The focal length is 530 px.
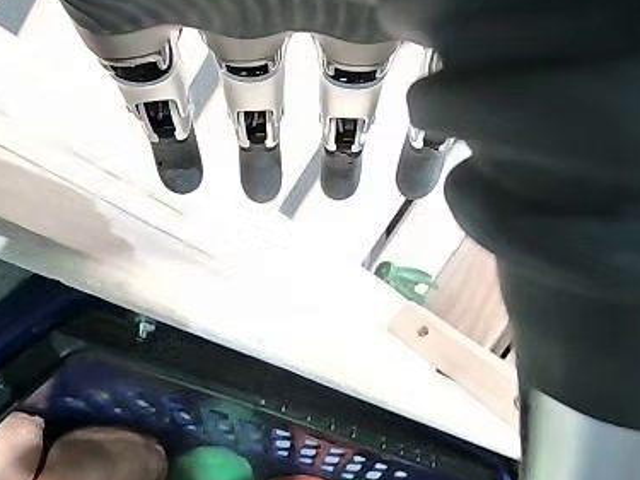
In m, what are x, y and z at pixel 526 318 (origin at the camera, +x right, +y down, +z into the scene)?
(0.023, 0.009, 0.060)

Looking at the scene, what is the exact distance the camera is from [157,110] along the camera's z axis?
0.145 m

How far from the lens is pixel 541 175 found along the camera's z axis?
0.053 meters

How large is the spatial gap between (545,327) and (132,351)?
0.600 ft

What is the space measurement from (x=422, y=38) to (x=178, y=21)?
0.160 feet

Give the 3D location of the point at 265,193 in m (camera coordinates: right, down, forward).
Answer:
(-0.019, -0.015, 0.189)

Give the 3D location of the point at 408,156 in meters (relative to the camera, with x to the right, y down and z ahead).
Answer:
(0.027, -0.025, 0.168)

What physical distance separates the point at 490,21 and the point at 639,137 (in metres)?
0.017

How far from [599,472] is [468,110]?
4.2 centimetres

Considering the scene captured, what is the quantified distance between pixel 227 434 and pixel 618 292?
13.69 inches

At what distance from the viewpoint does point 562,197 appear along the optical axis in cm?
5.2

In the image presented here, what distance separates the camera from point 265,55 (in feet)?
0.454

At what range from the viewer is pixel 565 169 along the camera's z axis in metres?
0.051

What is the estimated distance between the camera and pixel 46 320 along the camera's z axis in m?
0.183

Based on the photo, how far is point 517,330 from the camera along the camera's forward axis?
0.205 feet

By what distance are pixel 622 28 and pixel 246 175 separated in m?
0.145

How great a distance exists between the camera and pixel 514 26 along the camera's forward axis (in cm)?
5.1

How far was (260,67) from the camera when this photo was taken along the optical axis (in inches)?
5.68
